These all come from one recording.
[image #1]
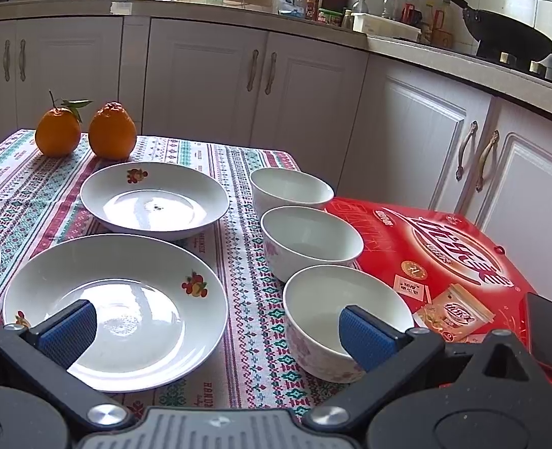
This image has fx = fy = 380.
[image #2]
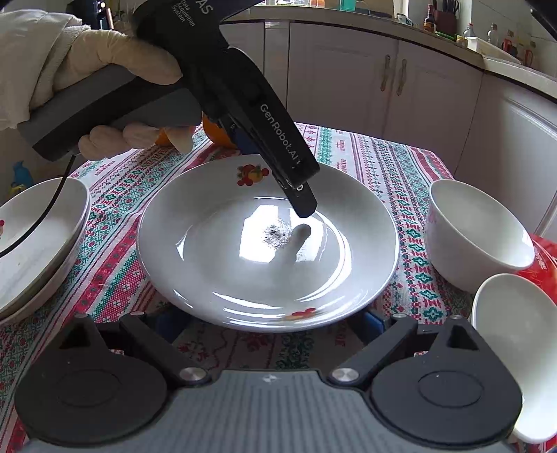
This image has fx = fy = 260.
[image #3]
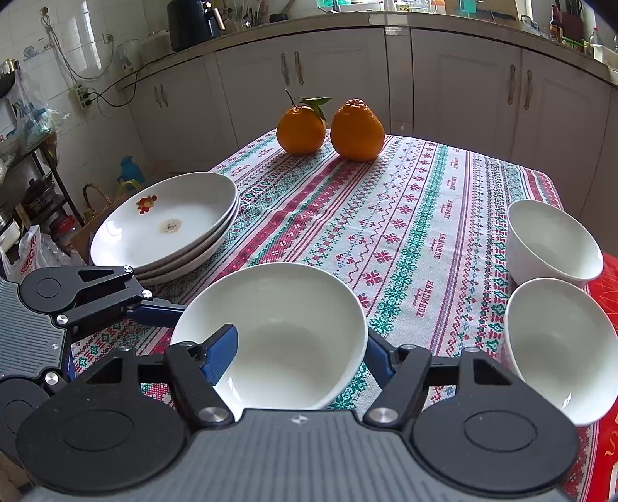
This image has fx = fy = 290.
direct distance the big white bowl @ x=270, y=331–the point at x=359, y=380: 6.9 centimetres
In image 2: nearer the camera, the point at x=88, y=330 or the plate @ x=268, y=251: the point at x=88, y=330
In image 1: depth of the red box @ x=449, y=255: 54.6 centimetres
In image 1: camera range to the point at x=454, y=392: 6.2 centimetres
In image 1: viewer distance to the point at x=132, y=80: 109.5 centimetres
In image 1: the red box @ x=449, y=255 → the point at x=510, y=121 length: 37.9 centimetres
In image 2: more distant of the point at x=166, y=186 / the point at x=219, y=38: the point at x=166, y=186
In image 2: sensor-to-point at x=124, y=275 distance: 17.1 centimetres
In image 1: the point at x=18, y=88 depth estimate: 98.8 centimetres
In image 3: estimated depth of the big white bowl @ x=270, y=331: 17.6 centimetres
